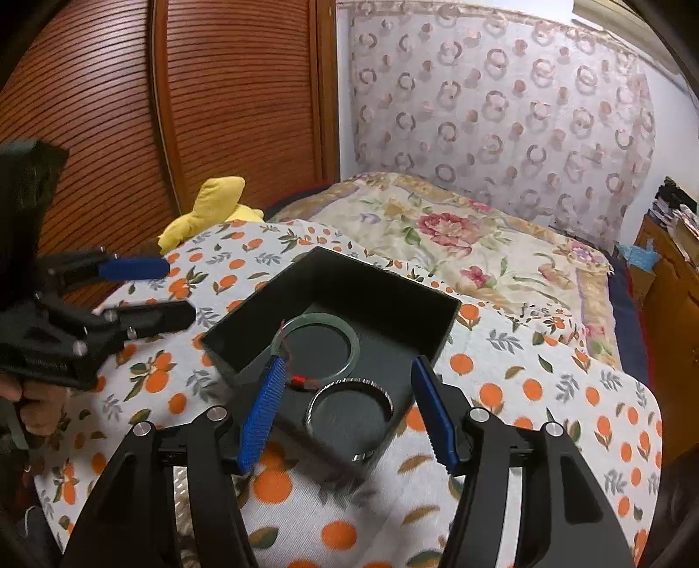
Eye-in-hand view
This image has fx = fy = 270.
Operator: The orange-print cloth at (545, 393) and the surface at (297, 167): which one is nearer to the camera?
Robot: The nearer one is the orange-print cloth at (545, 393).
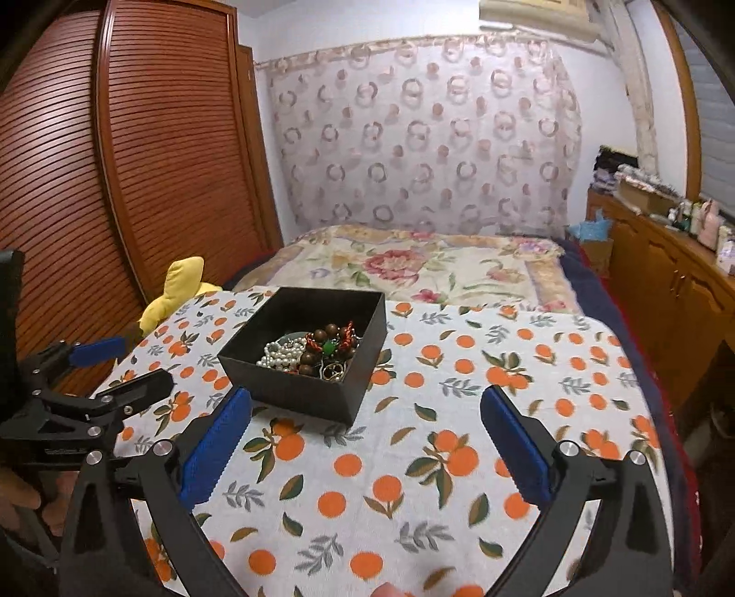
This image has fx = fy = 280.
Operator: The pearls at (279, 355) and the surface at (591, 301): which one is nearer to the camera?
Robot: The nearer one is the pearls at (279, 355).
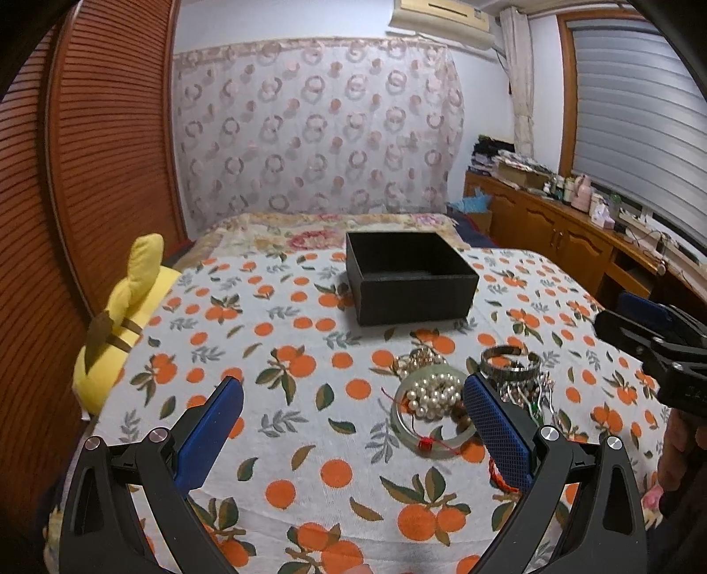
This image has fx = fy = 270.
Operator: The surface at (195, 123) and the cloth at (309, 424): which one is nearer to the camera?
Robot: The nearer one is the cloth at (309, 424).
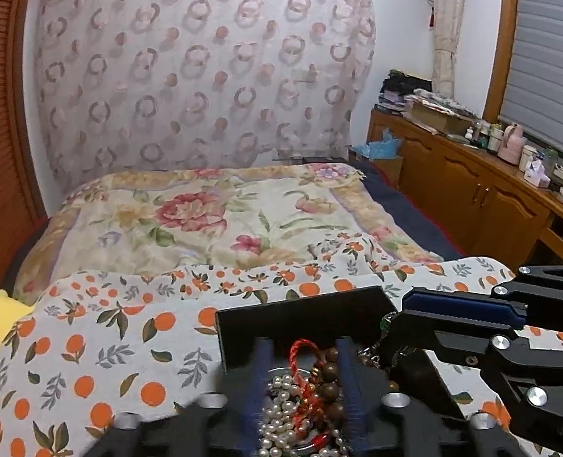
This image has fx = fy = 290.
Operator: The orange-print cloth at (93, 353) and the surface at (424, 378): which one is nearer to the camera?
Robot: The nearer one is the surface at (424, 378).
